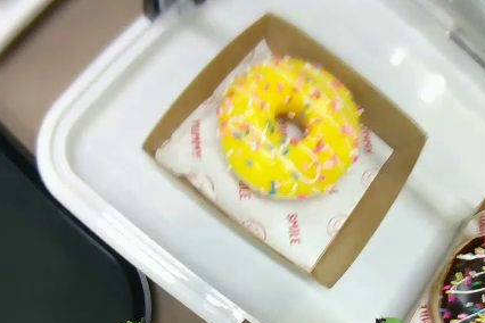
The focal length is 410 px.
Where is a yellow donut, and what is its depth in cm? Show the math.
Location: (280, 167)
Endpoints: (218, 124), (359, 131)
Size in pixels = sqrt((359 - 218)**2 + (131 - 124)**2) = 141 px
True size ~ 9.0 cm
Depth = focal length * true size / size in pixels = 410 * 9.0 / 141 = 26.2 cm
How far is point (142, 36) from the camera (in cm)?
25.7
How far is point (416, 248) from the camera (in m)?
0.293
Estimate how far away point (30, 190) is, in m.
0.243
